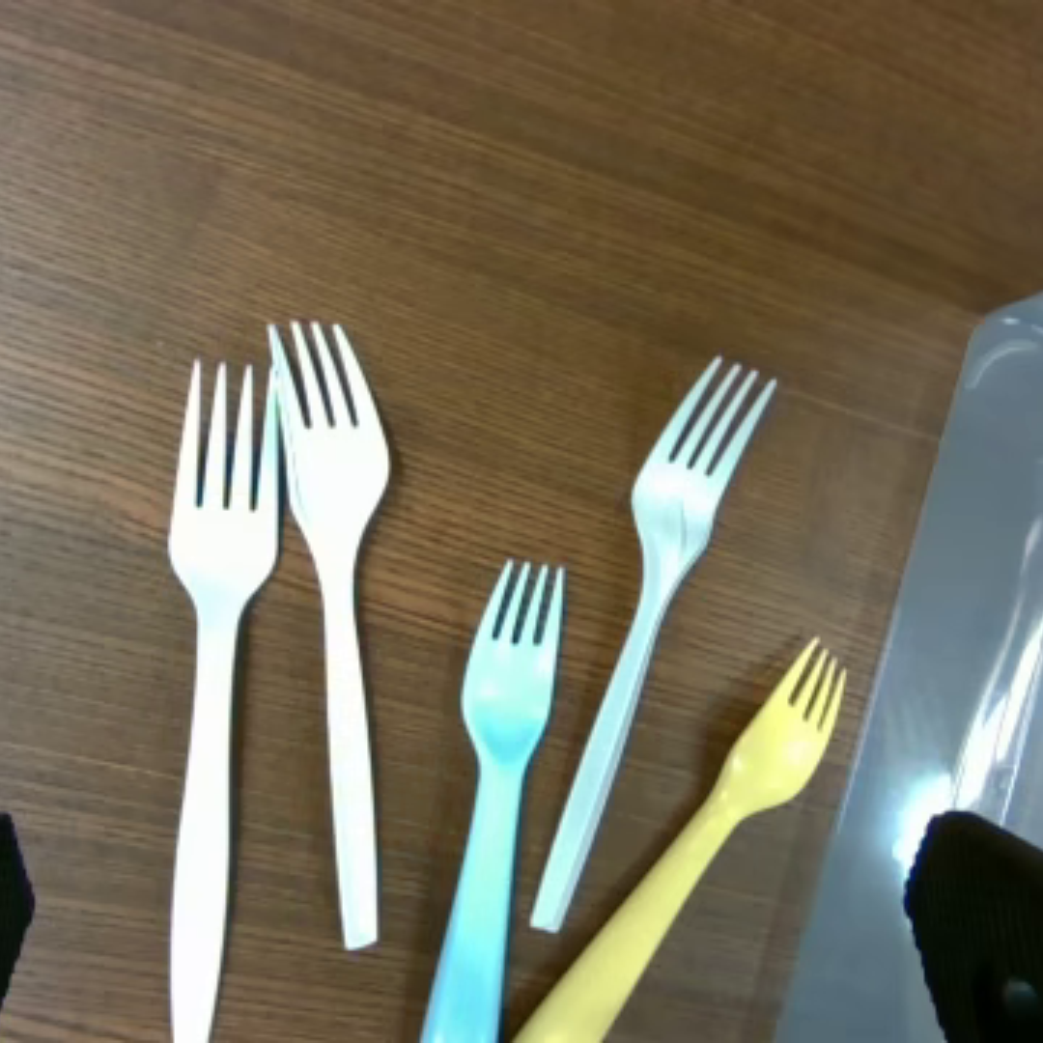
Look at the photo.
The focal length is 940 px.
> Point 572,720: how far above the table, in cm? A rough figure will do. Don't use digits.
zero centimetres
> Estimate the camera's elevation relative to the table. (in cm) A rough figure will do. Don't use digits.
twenty-five centimetres
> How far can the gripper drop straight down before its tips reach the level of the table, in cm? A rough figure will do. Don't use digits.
sixteen centimetres
